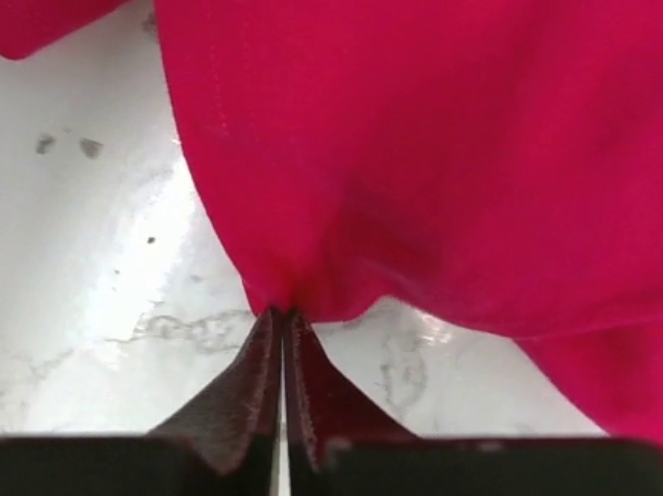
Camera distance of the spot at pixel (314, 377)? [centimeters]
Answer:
about 10.0 centimeters
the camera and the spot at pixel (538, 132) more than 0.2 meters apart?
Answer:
no
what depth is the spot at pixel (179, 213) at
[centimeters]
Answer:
about 14.8 centimeters
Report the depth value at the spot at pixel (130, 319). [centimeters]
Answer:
about 15.3 centimeters
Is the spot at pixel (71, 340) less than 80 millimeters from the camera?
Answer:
no
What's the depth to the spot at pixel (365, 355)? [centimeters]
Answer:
about 15.4 centimeters
